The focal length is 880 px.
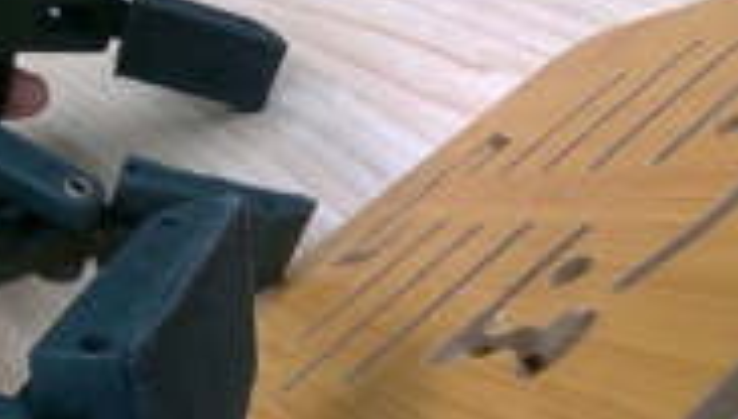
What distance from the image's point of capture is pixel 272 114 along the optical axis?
24.2 cm

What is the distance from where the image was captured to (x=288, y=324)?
6.56 inches

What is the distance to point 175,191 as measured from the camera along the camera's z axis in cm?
16.8

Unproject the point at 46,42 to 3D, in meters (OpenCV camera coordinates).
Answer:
(-0.076, -0.040, 0.215)

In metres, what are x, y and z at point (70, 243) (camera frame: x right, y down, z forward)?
(-0.052, 0.006, 0.160)

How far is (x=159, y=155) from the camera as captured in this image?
244mm

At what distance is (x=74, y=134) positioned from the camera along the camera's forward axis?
0.26 metres

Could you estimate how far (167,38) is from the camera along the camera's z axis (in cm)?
22.7

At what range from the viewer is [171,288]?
82 mm

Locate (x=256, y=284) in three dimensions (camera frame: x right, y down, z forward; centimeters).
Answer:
(-2.3, 1.6, 18.4)

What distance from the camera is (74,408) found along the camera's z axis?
71mm

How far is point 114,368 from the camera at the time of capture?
0.07 meters
